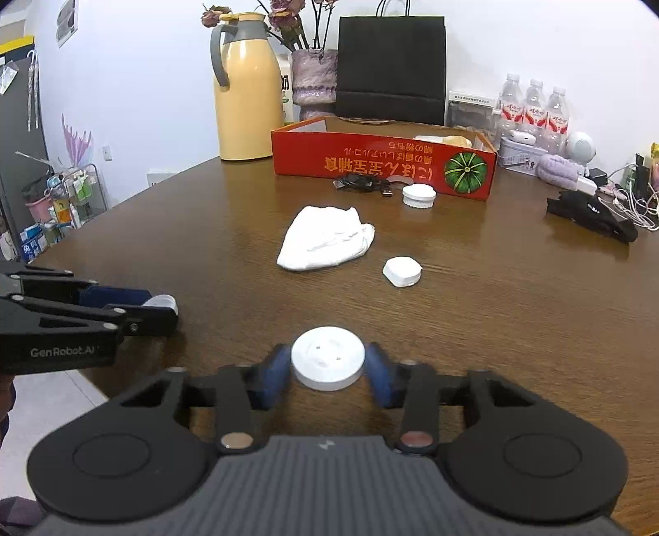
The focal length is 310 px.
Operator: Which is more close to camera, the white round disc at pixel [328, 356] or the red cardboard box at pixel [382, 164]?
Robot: white round disc
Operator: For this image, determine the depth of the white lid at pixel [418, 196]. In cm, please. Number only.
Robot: 33.5
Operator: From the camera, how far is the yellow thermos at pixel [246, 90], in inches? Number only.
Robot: 18.6
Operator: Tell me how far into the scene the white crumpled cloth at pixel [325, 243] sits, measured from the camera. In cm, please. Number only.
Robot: 25.4
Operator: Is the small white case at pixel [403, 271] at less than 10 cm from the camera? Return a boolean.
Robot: false
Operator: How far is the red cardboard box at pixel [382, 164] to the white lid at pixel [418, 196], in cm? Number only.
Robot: 8.8
